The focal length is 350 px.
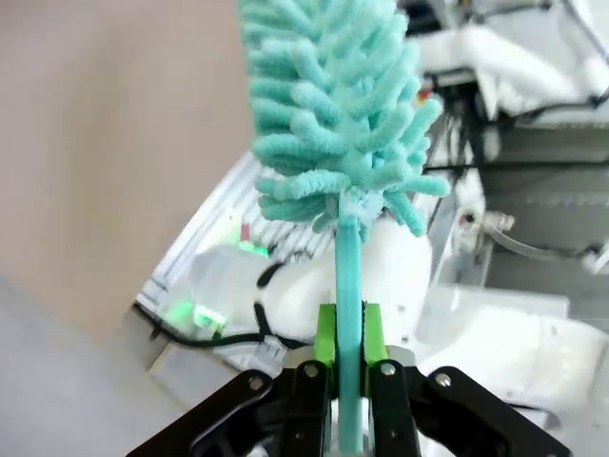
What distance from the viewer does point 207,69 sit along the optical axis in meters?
0.45

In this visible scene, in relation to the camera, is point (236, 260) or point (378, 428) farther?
point (236, 260)

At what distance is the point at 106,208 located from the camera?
364mm

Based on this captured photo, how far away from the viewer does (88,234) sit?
34.9 centimetres

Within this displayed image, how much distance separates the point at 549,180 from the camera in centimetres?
285.8

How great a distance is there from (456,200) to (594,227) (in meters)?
2.16

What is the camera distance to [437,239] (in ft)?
3.59

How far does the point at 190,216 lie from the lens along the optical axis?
44.8cm

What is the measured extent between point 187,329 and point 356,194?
0.55m

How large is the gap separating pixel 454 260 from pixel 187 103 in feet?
3.29

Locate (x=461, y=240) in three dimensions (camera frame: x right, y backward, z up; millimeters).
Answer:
(604, -1245, -27)

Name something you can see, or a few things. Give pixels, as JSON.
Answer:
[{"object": "fluffy teal duster", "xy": [333, 106]}]

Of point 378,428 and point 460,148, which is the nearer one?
point 378,428

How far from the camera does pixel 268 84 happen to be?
0.13m

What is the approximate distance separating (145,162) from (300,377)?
1.246 feet

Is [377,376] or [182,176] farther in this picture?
[182,176]

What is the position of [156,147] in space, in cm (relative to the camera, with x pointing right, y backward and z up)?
(-19.2, -40.6, 11.1)

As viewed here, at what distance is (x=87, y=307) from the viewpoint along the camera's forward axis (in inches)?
13.71
